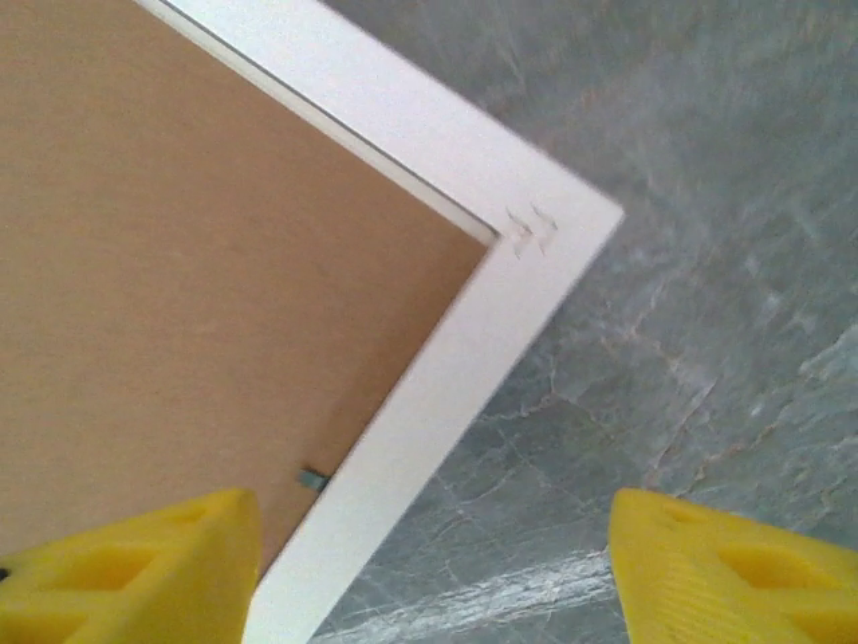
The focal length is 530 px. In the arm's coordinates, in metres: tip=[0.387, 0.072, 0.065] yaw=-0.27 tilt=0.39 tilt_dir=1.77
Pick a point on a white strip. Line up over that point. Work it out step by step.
White strip: pixel (579, 580)
Going straight down, the gripper lands at: (468, 431)
Offset right in the image ≈ 0.030 m
Offset up in the image ≈ -0.042 m
Image right, in the arm's axes = (cos(yaw), sin(yaw)) = (cos(-0.27), sin(-0.27)) = (0.964, -0.267)
Image up, in the arm's axes = (-sin(yaw), cos(yaw)) = (0.267, 0.964)
Move = offset right × image right + offset up × image up = 0.030 × (0.964, -0.267) + (-0.042) × (0.267, 0.964) = (0.018, -0.048) m
Goal = tip + move = (0.387, 0.072) + (0.018, -0.048) = (0.405, 0.024) m
Distance to move = √(0.018² + (-0.048)²) = 0.051 m
Lined up already (within 0.02 m)? 0.051 ≥ 0.02, so no
